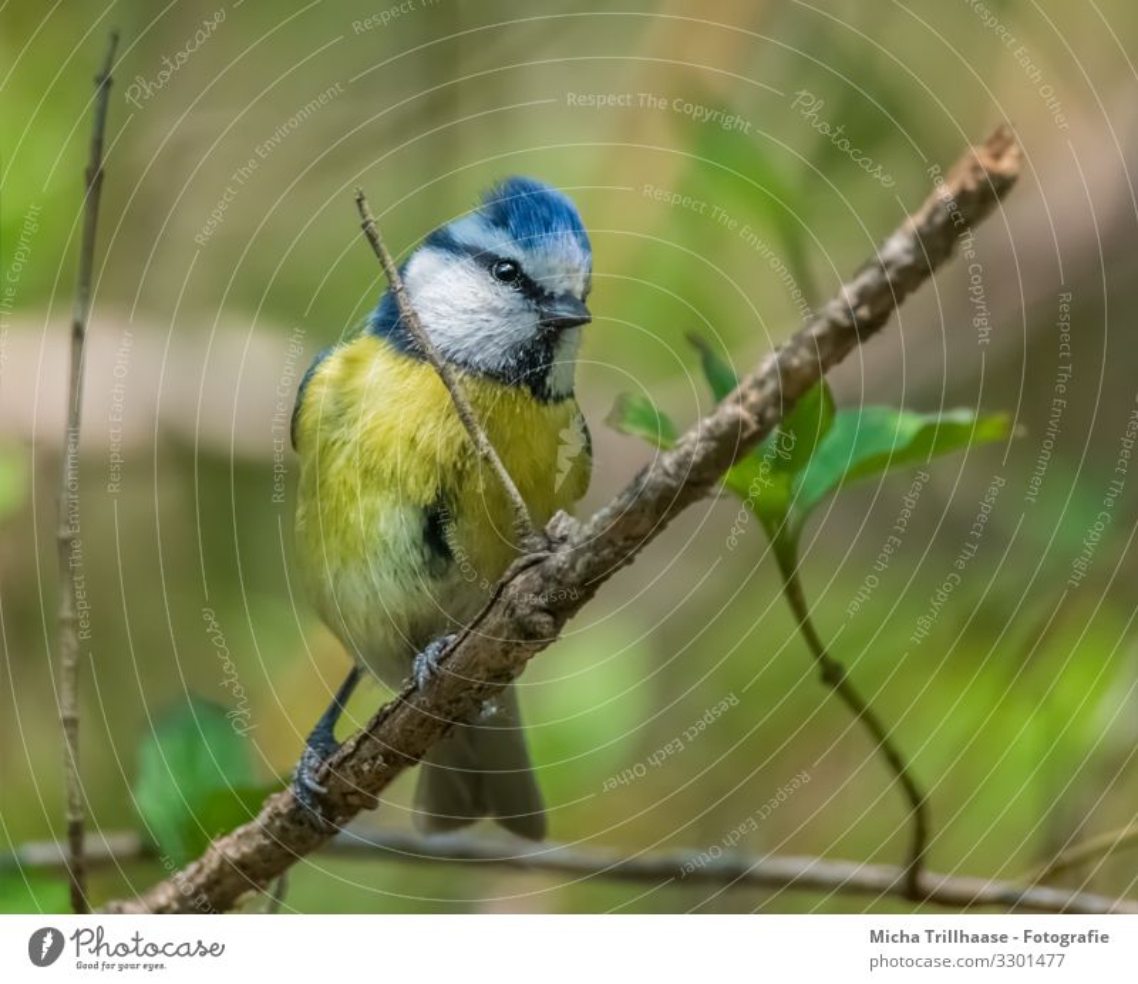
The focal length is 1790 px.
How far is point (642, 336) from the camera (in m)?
0.309
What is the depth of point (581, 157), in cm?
32.1
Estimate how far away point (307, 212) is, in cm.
33.3
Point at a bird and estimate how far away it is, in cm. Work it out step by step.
Position in the image: (434, 478)
Opposite edges: (417, 825), (491, 188)
Apparent size = √((491 − 417)² + (825 − 188)²) = 641 px
Physical size ≈ 10.9 cm
Depth = focal length × physical size ÷ apparent size = 1790 × 10.9 ÷ 641 = 30.4 cm
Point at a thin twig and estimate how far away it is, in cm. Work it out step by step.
Position in the image: (591, 553)
Opposite edges: (107, 909), (1017, 155)
Apparent size = √((1017 − 107)² + (909 − 155)²) = 1182 px
Physical size ≈ 16.1 cm
Depth = focal length × physical size ÷ apparent size = 1790 × 16.1 ÷ 1182 = 24.4 cm
